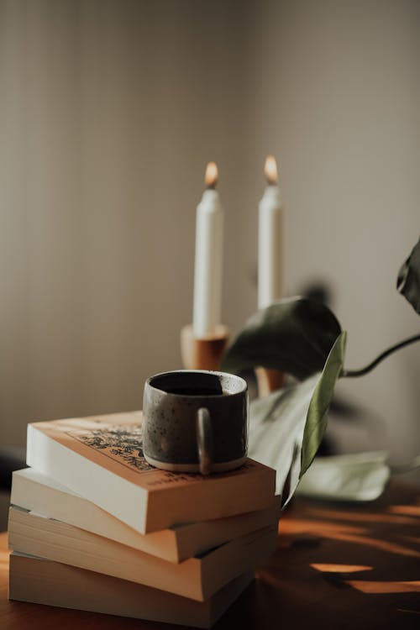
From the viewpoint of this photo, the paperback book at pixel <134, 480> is 32.0 in away.
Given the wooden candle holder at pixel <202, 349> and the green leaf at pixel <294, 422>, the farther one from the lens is the wooden candle holder.
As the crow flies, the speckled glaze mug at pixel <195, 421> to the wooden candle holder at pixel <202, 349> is 12.8 in.
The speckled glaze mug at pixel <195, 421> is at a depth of 32.6 in.
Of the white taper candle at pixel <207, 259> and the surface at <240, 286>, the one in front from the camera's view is the white taper candle at pixel <207, 259>.
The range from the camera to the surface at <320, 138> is 49.2 in.
